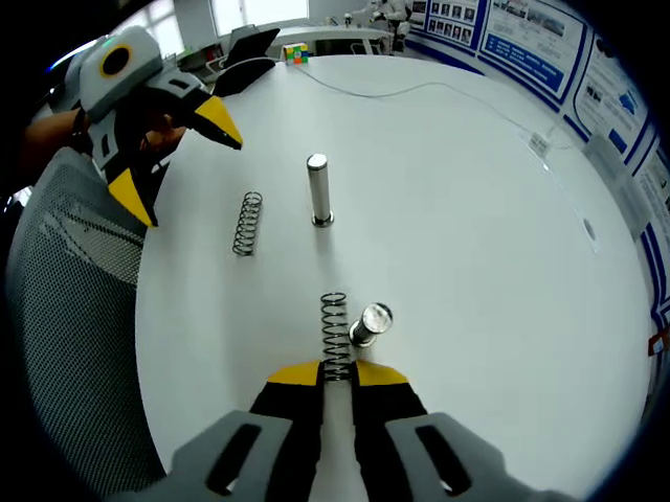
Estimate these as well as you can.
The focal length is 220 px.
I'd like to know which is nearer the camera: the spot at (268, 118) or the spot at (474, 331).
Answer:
spot at (474, 331)
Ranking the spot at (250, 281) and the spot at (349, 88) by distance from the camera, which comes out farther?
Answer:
spot at (349, 88)
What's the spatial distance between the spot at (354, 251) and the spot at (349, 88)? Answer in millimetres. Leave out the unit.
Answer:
311
